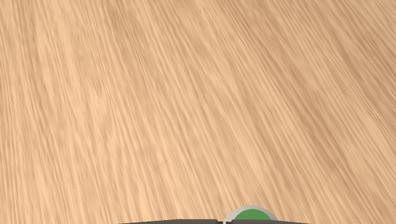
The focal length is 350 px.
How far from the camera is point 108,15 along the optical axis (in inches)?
20.16

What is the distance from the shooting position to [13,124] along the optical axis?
444 mm

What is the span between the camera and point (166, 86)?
447 millimetres

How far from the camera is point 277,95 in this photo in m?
0.424

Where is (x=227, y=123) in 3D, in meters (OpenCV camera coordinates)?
(0.035, 0.014, 0.414)

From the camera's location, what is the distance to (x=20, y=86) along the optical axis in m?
0.470

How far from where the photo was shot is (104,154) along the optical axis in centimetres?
41.3

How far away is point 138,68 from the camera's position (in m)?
0.464

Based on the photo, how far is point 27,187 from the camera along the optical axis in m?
0.405

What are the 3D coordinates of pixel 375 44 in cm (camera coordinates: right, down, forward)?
(23.2, -8.8, 44.3)

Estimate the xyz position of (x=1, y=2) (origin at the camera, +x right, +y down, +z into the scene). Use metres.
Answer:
(-0.288, -0.162, 0.545)

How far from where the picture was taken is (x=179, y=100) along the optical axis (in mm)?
436
